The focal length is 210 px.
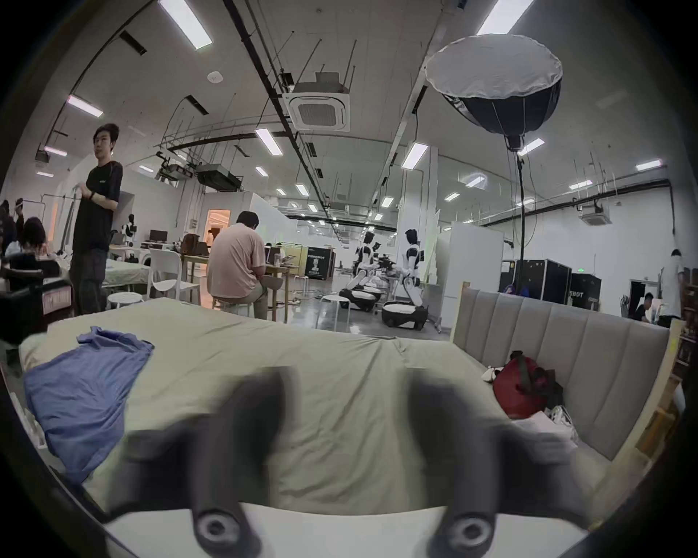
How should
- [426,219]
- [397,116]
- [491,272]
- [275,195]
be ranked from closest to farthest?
[491,272], [397,116], [426,219], [275,195]

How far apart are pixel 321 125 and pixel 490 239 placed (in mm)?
3432

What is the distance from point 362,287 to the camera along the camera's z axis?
4.416m

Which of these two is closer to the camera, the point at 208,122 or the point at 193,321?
the point at 193,321

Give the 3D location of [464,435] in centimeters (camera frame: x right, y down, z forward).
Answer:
(29.3, 39.8, 37.4)

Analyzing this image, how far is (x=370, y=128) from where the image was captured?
5074mm

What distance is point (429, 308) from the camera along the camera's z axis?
369.5cm

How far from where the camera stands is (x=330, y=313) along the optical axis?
3.507 meters

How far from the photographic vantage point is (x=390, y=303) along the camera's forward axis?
3303 millimetres

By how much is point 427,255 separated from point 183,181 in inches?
330.16

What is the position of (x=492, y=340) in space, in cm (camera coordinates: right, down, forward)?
(65.4, 28.1, 77.2)

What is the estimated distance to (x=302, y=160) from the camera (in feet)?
16.517

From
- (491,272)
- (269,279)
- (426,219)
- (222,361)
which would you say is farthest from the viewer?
(426,219)

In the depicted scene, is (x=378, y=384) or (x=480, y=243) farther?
(x=480, y=243)

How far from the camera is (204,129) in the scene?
15.448ft

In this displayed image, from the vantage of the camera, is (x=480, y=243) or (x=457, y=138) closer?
(x=480, y=243)

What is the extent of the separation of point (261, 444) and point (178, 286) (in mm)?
1709

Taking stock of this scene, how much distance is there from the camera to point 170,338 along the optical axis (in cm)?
61.0

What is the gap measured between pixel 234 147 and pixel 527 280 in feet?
32.016

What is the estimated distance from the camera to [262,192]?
24.752 feet

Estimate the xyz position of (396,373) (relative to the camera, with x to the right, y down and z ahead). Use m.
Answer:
(0.178, 0.356, 0.718)

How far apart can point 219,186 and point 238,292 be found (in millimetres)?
6648

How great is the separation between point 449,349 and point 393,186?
7.223m
